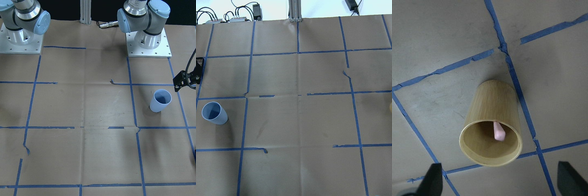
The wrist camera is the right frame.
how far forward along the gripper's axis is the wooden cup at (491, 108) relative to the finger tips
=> 9.9 cm
